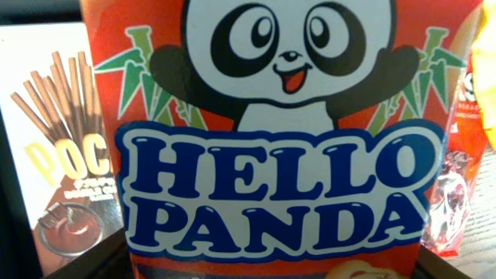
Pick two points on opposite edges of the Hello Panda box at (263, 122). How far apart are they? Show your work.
True span: about 6.7 cm
Edge pixels: (105, 122), (445, 122)
Apparent span = 445 - 105 = 340 px
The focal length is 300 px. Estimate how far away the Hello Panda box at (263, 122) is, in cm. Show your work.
Depth = focal length * true span / apparent span = 300 * 6.7 / 340 = 5.9 cm
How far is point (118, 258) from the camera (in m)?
0.069
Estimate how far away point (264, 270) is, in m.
0.063
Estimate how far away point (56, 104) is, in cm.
14.6
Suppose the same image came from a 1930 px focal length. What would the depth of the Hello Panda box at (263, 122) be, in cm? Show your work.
Depth = focal length * true span / apparent span = 1930 * 6.7 / 340 = 38.0 cm
